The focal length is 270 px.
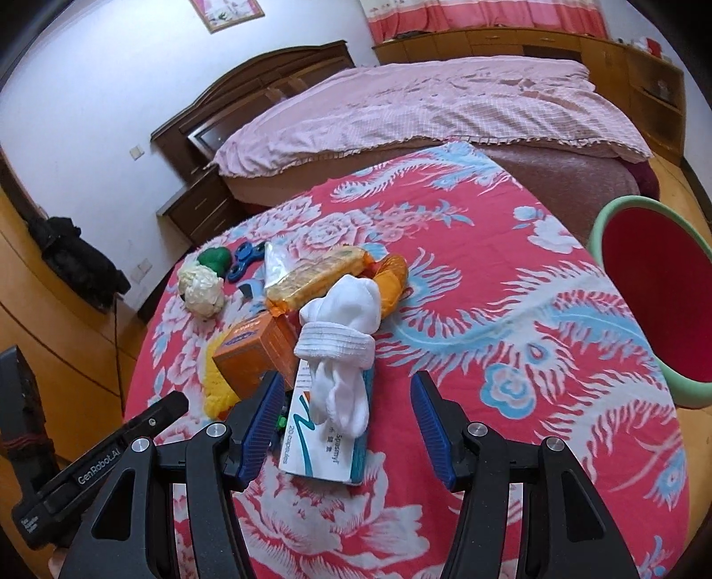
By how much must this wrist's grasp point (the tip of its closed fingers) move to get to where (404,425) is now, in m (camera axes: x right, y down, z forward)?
(0.031, 0.036, 0.024)

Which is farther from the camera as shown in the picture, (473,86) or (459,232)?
(473,86)

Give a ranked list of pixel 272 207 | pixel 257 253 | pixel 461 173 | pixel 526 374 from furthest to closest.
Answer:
pixel 272 207, pixel 257 253, pixel 461 173, pixel 526 374

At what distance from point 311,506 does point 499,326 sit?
170 mm

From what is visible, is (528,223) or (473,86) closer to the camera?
(528,223)

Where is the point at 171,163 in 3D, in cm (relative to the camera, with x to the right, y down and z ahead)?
(-122.7, -96.9, 140.5)

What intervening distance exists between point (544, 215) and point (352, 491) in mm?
274

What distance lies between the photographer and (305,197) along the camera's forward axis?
0.394 metres

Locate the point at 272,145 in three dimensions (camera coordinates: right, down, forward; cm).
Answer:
(-36.3, -73.8, 108.6)

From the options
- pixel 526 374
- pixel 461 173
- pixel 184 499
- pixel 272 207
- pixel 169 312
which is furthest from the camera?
pixel 272 207

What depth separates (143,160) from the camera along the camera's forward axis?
1.257 metres

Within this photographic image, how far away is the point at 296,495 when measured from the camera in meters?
0.148

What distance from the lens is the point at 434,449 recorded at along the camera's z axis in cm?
8.0

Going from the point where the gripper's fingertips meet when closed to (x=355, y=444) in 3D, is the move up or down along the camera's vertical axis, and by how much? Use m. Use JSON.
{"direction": "down", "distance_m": 0.042}

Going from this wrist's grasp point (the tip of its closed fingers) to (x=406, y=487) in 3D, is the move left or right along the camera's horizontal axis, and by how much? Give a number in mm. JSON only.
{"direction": "right", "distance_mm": 31}

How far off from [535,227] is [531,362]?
129 mm

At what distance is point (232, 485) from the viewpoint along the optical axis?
0.203 ft

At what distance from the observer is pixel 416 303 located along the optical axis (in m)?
0.203

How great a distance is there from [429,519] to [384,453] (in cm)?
5.0

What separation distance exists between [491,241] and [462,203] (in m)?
0.066

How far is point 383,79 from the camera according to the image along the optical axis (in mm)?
1334

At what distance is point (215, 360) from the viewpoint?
16.9 cm

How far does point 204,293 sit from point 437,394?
0.865 feet

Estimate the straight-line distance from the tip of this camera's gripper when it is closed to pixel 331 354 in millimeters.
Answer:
17

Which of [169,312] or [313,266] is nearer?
[313,266]

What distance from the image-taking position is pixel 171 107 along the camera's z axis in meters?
1.223

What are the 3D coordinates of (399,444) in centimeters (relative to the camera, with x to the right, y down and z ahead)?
(2.9, 8.3, 14.7)
